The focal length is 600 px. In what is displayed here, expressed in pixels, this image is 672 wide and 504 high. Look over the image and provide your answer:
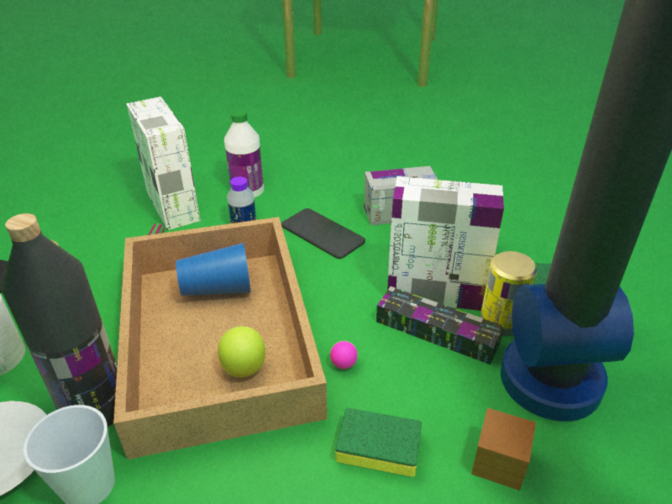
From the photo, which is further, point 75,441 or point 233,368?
point 233,368

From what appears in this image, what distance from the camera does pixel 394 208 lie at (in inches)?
34.84

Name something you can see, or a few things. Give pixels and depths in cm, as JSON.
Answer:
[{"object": "cube", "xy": [504, 448], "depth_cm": 70.7}, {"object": "ball", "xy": [343, 354], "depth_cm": 85.7}, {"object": "can", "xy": [505, 286], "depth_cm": 86.8}, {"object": "box", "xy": [440, 324], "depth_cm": 89.8}]

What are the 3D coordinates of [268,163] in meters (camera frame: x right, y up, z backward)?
(-0.152, 0.199, -1.357)

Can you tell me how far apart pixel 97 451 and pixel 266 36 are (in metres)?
1.659

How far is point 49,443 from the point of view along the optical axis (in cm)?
70.8

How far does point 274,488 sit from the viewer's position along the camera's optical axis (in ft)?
2.406

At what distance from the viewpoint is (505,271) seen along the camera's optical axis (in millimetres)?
864

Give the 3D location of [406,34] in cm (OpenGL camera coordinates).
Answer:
(23.6, 73.2, -203.4)

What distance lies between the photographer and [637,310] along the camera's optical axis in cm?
97.5

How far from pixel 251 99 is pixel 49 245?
3.453 feet

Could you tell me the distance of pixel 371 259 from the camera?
1081 millimetres

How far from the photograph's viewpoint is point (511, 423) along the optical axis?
0.734 metres

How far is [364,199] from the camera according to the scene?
1.203 m

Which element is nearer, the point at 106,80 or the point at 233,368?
the point at 233,368

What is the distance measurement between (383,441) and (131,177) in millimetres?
852

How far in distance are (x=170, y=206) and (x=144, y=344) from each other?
312mm
